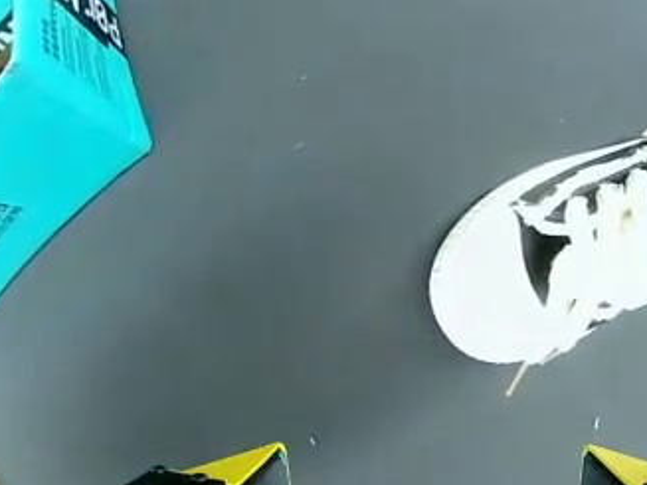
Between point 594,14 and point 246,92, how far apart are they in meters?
0.265

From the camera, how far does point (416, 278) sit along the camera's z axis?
24.5cm

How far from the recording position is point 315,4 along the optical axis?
27.1 cm

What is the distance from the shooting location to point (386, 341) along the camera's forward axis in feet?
0.801

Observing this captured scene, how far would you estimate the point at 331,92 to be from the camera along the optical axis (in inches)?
10.33

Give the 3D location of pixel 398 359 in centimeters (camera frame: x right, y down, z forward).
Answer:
(4.4, 7.0, 24.2)

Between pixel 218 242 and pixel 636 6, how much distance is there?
1.220ft

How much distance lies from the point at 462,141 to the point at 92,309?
283 millimetres

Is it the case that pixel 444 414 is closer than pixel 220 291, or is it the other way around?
pixel 444 414

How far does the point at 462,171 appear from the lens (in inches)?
9.68

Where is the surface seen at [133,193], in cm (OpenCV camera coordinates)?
(-13.8, -3.9, 27.8)

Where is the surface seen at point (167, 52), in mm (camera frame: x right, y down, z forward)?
(-128, -147, 285)

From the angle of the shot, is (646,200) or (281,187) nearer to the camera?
(646,200)

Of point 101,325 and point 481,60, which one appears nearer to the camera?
point 481,60

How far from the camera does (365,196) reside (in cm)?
25.3

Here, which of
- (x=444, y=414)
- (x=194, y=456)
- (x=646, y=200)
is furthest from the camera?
(x=194, y=456)

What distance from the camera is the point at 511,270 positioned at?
0.612 feet

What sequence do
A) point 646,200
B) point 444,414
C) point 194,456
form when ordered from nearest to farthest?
point 646,200
point 444,414
point 194,456

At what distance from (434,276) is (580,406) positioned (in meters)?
0.138

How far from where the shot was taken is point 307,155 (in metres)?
0.261

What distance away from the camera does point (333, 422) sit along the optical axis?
0.245 meters

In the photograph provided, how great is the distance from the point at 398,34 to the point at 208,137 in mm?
143

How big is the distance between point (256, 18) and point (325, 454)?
0.998 feet
